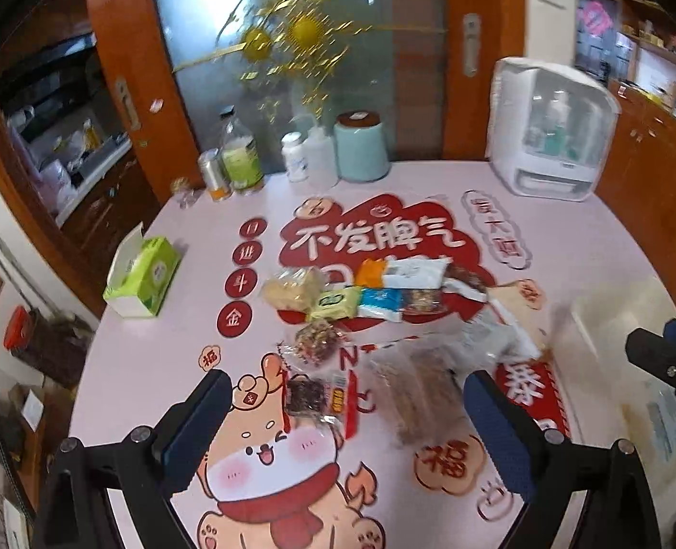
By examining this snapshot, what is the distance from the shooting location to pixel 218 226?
56.0 centimetres

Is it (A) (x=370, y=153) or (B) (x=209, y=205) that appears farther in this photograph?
(B) (x=209, y=205)

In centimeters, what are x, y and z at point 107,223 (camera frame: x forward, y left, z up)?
(115.3, 117.8, 28.0)

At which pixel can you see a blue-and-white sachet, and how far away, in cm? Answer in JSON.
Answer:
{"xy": [380, 305], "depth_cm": 37.0}

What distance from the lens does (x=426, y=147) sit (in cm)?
67.2

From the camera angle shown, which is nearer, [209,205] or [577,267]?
[577,267]

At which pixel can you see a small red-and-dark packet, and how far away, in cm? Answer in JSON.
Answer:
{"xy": [317, 398], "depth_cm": 29.9}

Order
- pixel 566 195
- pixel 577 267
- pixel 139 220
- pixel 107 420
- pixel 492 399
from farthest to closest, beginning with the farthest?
pixel 139 220 → pixel 566 195 → pixel 577 267 → pixel 107 420 → pixel 492 399

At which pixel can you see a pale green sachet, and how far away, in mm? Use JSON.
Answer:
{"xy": [334, 303], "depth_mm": 370}

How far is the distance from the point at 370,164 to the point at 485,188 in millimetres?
252

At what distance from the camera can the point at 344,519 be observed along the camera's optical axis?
22.0cm

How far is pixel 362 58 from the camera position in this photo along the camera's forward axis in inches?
20.01

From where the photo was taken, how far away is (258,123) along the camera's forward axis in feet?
2.007

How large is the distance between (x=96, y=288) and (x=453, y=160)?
151.1 centimetres

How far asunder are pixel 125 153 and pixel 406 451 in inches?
72.36

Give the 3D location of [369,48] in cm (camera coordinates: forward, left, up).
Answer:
(48.9, -6.3, 48.5)

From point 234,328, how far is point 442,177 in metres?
0.514

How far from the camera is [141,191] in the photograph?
1.422 metres

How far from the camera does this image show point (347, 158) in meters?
0.566

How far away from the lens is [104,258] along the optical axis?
43.94 inches
